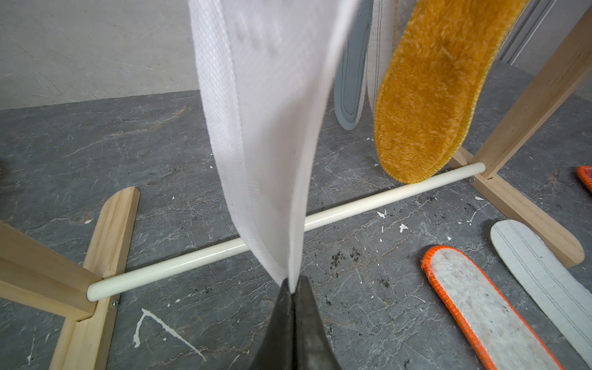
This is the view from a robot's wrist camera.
Point (x=532, y=100) lies at roughly 20.1cm from the camera.
Point (x=146, y=81) sits 40.6cm from the camera.
The camera is separated from point (x=456, y=219) by 23.2cm.
Between point (x=321, y=189) and point (x=196, y=148), the lens is nearest to point (x=321, y=189).
From where the picture was taken, point (x=328, y=303) is about 17.8cm away.
